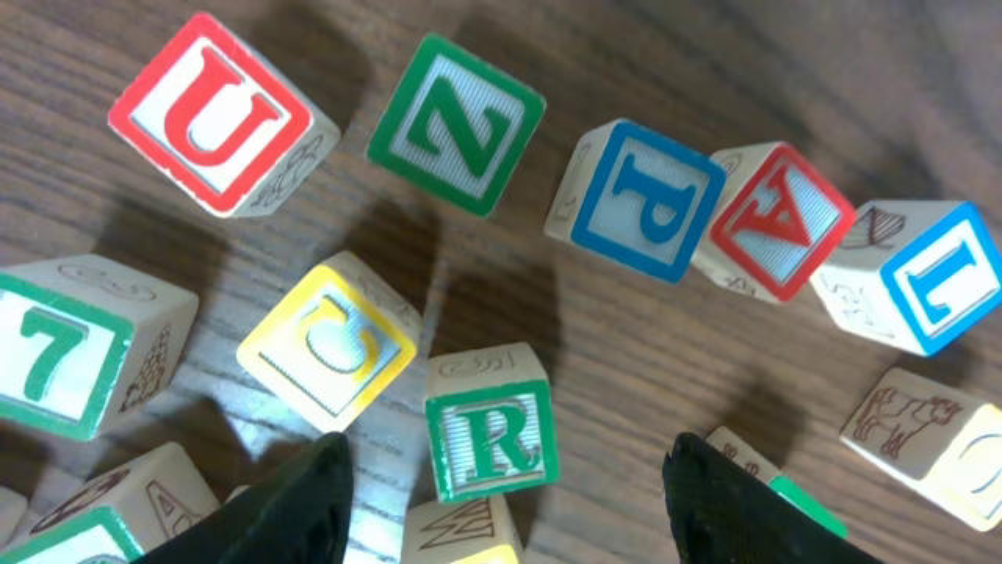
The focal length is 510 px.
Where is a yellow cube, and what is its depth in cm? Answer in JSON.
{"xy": [329, 350], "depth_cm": 11.3}
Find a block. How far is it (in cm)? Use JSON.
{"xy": [213, 116], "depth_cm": 10.3}
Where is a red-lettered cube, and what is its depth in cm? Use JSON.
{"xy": [785, 216], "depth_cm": 12.1}
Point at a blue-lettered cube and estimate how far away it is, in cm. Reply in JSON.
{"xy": [642, 185], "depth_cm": 11.5}
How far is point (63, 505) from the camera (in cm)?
12.7
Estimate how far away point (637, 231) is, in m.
0.117
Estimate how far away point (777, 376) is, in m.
0.161
